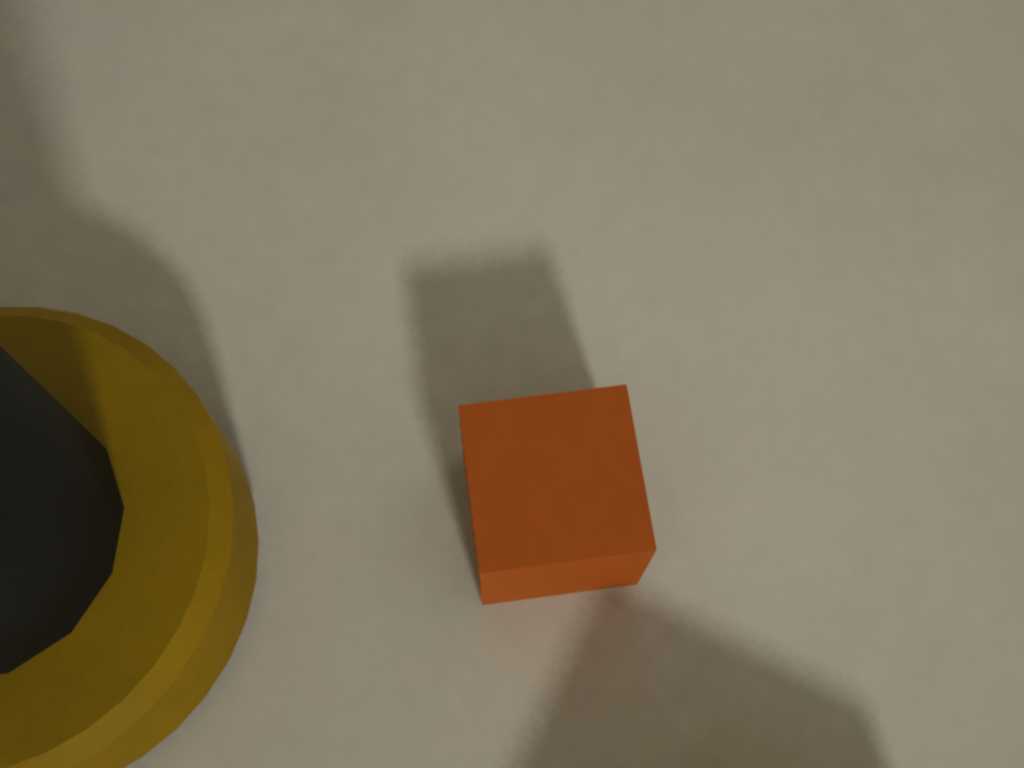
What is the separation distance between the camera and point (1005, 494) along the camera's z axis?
0.915 ft

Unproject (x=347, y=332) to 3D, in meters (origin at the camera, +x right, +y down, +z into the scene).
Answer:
(-0.041, -0.013, 0.292)

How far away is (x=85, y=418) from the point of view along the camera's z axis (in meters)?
0.247

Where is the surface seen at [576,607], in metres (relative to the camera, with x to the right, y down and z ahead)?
(0.015, 0.051, 0.269)

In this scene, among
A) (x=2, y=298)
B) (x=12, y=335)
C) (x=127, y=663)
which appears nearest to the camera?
(x=127, y=663)

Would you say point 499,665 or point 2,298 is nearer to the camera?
point 499,665

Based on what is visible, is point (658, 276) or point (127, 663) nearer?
point (127, 663)

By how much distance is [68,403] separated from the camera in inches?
9.76

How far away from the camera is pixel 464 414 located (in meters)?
0.247

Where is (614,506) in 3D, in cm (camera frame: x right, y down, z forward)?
(2.1, 2.5, 24.0)

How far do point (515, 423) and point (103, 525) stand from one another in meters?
0.084

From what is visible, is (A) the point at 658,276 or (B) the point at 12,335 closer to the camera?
(B) the point at 12,335

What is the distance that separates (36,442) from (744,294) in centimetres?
17.4

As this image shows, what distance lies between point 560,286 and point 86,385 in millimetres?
116

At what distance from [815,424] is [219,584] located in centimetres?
14.4

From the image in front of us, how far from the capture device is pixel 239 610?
0.255 meters

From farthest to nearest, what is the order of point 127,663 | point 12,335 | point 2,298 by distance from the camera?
point 2,298 → point 12,335 → point 127,663

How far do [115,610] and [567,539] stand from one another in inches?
3.58

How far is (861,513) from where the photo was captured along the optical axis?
277 mm

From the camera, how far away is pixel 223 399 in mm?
286

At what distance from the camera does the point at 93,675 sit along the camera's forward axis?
228 mm

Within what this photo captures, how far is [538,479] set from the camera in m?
0.242

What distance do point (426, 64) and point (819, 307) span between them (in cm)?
12.4
